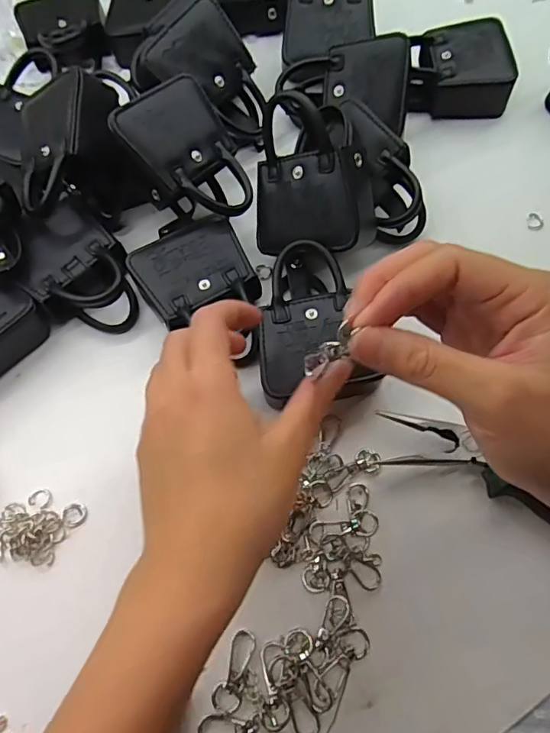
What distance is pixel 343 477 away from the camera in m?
0.313

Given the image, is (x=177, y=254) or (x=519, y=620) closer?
(x=519, y=620)

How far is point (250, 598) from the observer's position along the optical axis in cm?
28.9

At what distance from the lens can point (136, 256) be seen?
34.2cm

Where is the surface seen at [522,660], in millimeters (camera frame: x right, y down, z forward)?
(129, 154, 268)

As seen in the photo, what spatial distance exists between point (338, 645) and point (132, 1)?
536 millimetres

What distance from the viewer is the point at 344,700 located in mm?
267

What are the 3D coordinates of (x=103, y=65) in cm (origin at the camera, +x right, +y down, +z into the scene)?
(-15.8, -27.7, 47.1)

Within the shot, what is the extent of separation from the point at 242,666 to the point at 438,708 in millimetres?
104

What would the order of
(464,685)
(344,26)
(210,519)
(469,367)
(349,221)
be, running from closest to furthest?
(469,367)
(210,519)
(464,685)
(349,221)
(344,26)

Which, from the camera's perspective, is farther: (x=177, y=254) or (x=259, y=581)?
(x=177, y=254)

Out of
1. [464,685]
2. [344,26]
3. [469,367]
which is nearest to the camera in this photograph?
[469,367]

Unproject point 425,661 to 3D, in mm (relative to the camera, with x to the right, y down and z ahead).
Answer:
(81, 158, 273)

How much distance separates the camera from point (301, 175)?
326mm

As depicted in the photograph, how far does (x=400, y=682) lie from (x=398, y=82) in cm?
38.8

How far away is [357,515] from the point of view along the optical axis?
0.984 ft

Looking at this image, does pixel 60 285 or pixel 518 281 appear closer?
pixel 518 281

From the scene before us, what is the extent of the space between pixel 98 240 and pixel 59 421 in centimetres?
12.6

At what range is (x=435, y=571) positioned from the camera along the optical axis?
288 millimetres

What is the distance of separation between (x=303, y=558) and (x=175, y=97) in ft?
1.006

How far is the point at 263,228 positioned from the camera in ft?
1.148

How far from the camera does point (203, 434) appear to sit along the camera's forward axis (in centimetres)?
21.9

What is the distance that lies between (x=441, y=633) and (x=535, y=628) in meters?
0.049
